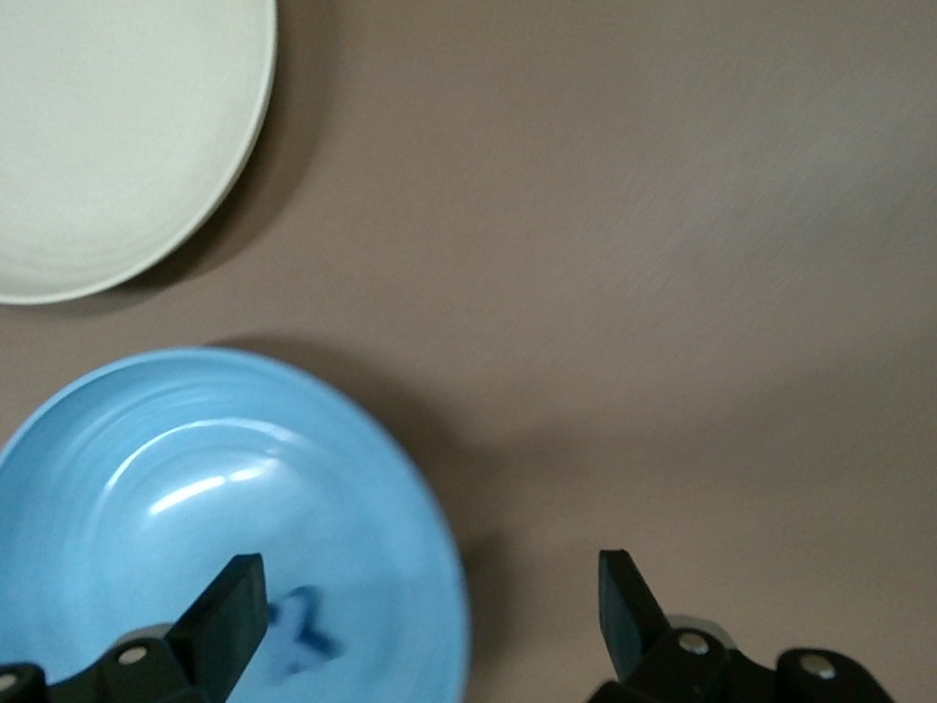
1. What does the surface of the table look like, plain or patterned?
Plain brownish, no pattern
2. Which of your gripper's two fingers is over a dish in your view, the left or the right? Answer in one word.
Left
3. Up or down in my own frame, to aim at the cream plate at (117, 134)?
up
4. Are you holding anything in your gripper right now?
No, the gripper is open with nothing between its fingers.
